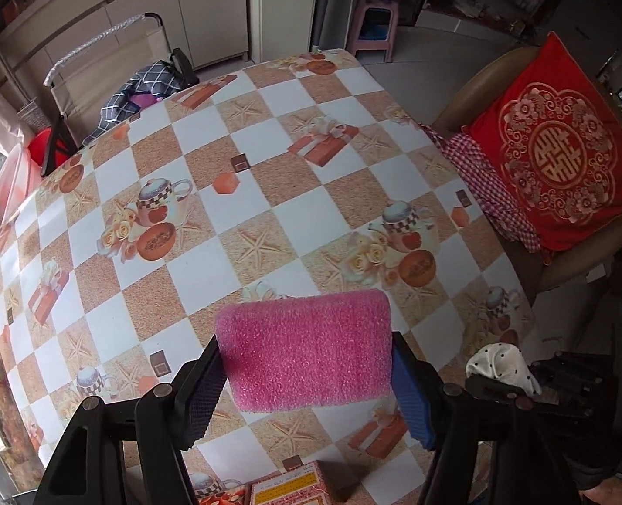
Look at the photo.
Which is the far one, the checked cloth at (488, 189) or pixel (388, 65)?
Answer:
Pixel (388, 65)
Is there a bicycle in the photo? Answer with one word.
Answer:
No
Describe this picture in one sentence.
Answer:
A black gripper holds a pink sponge above a table with a checked, patterned cover, with a red cushion on a chair nearby.
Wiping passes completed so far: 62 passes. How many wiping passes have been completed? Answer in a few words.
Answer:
62 passes
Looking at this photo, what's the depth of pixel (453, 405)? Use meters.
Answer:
0.063 metres
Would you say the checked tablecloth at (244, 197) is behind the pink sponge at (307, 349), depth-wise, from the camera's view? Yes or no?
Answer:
Yes
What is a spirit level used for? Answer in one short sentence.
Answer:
It shows whether a surface is level or upright.
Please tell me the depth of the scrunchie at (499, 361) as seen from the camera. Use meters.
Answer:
0.149 metres
